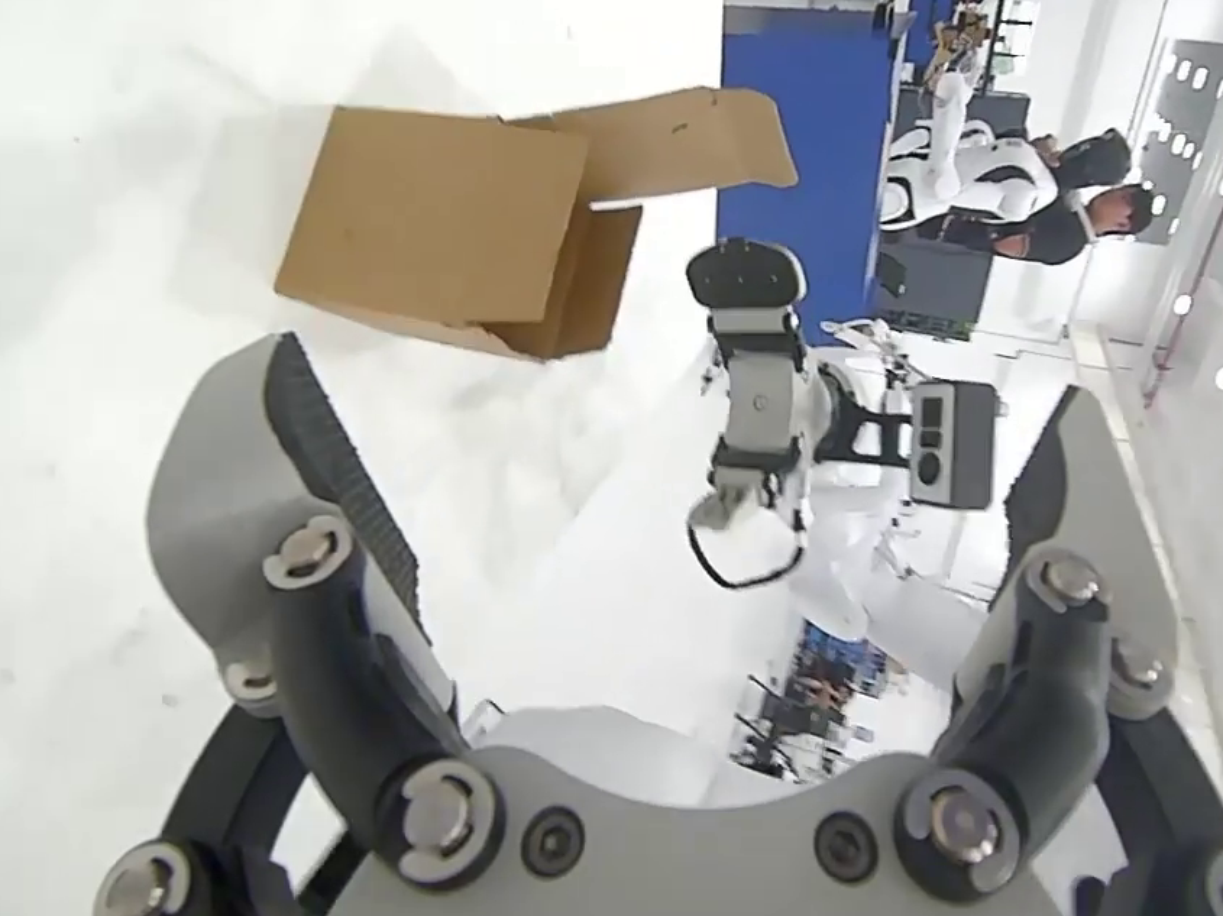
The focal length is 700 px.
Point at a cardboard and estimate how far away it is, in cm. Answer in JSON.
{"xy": [458, 230], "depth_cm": 25.4}
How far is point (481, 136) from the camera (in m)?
0.260
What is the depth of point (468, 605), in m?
0.438
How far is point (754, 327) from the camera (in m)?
0.367
